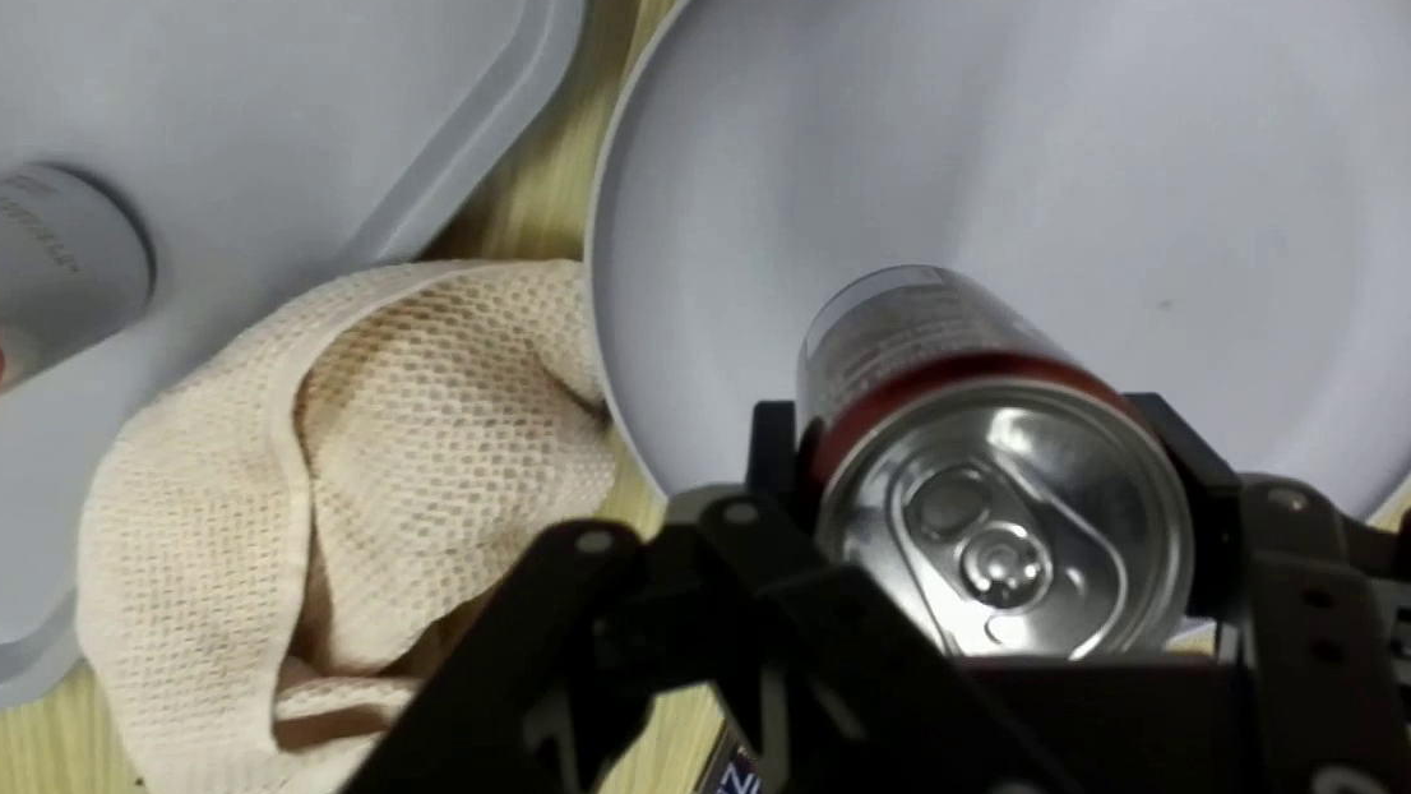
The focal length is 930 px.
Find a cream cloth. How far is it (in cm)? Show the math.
Position in the image: (333, 485)
Endpoints: (120, 730), (548, 261)
Apparent size = sqrt((548 - 120)^2 + (730 - 261)^2) = 635 px
Real size ≈ 21.3 cm
Depth = focal length * real size / apparent size = 930 * 21.3 / 635 = 31.2 cm
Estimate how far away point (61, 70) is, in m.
0.277
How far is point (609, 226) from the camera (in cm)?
27.6
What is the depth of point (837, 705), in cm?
8.1
